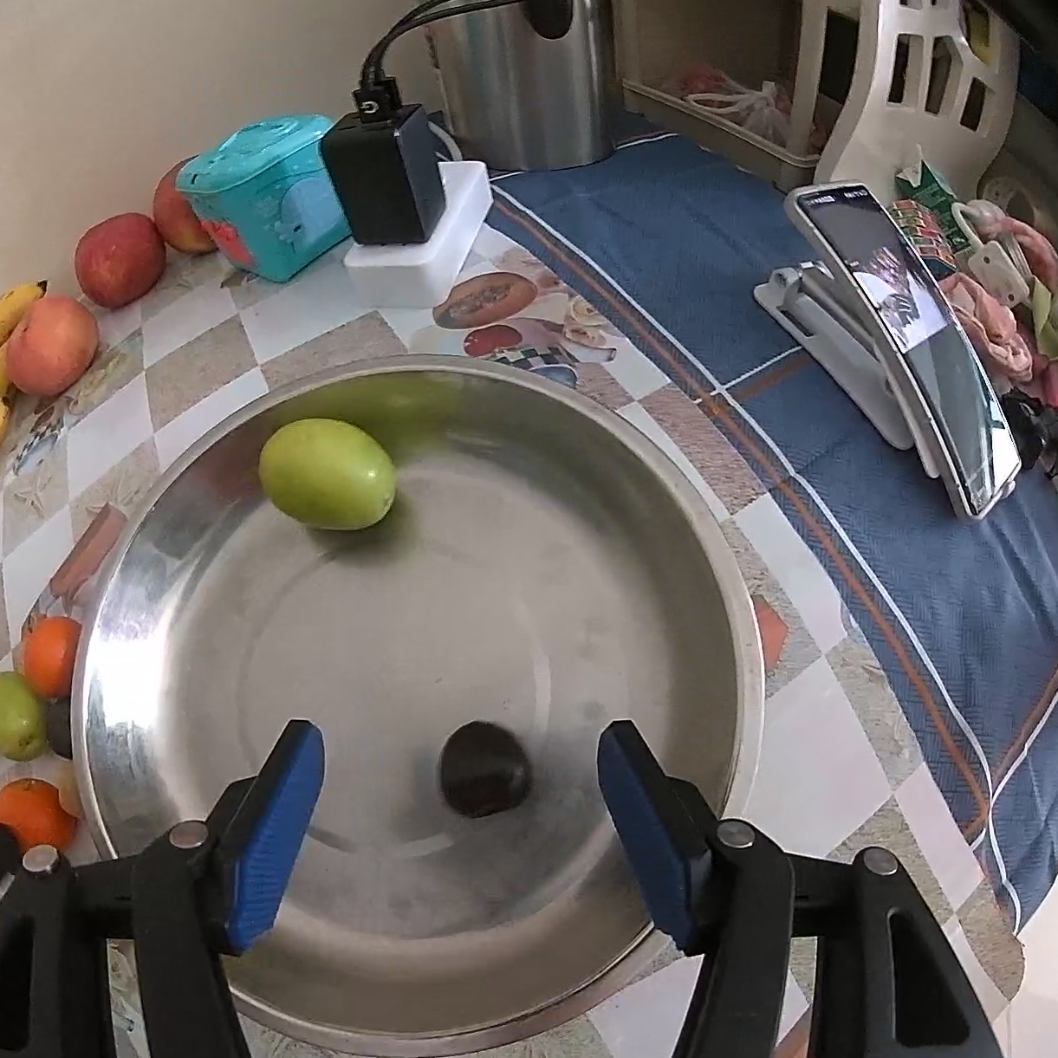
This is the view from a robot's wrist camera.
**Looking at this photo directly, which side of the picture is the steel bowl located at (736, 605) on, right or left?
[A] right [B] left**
[A]

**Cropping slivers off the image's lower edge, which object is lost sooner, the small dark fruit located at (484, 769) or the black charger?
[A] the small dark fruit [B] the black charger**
[A]

